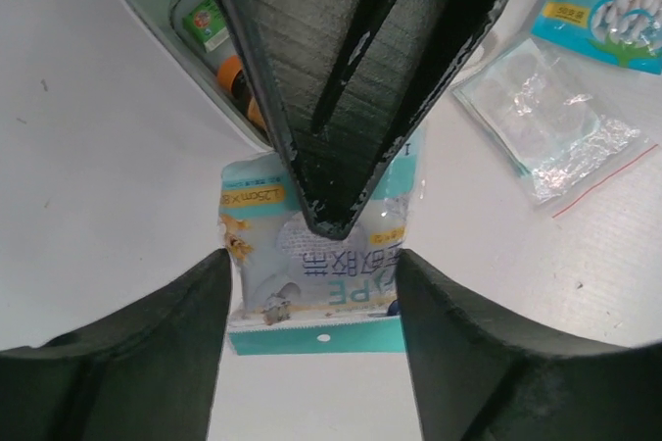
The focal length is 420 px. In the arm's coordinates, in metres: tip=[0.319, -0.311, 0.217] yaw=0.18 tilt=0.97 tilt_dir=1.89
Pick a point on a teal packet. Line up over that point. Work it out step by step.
Teal packet: pixel (610, 12)
Going straight down, the gripper lands at: (312, 258)
Error right in the image ≈ 0.186 m
Error up in the image ≈ 0.173 m
Image right, in the arm's axes = (cos(yaw), sin(yaw)) = (cos(0.18), sin(0.18)) = (0.984, 0.179)
Image up, in the arm's axes = (-sin(yaw), cos(yaw)) = (-0.179, 0.984)
Move = error right × image right + error up × image up = 0.186 × (0.984, 0.179) + 0.173 × (-0.179, 0.984) = (0.152, 0.204) m
Goal = tip + move = (0.319, -0.311) + (0.152, 0.204) = (0.471, -0.107) m
Length of the move = √(0.152² + 0.204²) = 0.254 m
Lined up to begin with (within 0.02 m)? 0.254 ≥ 0.02, so no
